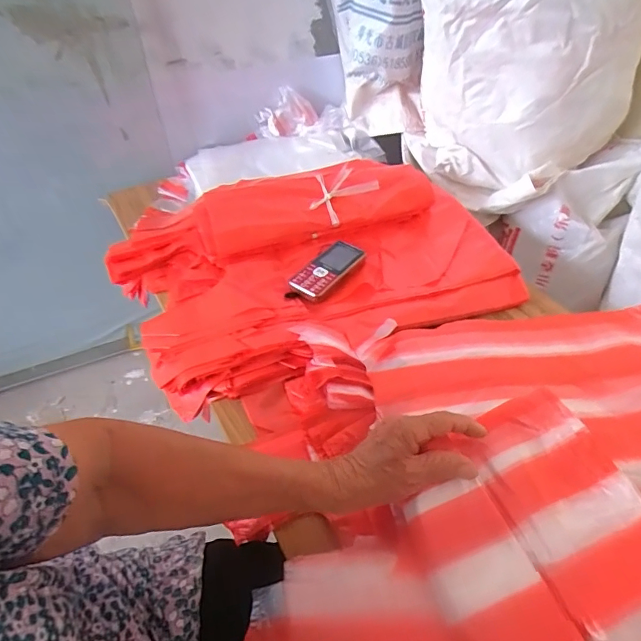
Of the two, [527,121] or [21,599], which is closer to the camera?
[21,599]

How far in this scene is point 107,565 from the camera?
426 mm

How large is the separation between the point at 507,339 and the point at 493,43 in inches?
18.50

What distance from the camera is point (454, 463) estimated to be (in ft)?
1.190

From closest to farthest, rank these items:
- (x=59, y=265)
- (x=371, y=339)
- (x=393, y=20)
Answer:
1. (x=371, y=339)
2. (x=393, y=20)
3. (x=59, y=265)

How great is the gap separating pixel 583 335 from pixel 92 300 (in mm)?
1052

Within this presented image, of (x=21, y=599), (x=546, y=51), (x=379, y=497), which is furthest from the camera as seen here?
(x=546, y=51)

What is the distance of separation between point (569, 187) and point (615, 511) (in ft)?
2.024

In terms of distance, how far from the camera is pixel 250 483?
347mm

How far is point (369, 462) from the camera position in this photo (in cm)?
36.4

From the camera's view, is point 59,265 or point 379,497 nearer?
point 379,497

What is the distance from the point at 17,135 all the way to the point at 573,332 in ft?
3.179

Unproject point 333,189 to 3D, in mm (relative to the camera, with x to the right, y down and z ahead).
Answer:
(20, -204, 693)

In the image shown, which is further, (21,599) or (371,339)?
(371,339)

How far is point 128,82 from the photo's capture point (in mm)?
792

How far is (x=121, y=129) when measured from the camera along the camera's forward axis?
2.686 ft

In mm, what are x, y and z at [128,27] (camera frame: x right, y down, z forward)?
(-298, -454, 690)

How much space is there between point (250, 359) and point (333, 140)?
566 mm

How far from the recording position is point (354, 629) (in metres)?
0.345

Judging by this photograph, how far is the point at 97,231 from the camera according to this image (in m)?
1.009

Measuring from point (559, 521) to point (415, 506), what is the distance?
0.358 ft

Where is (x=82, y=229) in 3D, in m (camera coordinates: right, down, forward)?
(-0.536, -0.205, 1.003)

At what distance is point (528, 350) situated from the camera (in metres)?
0.479
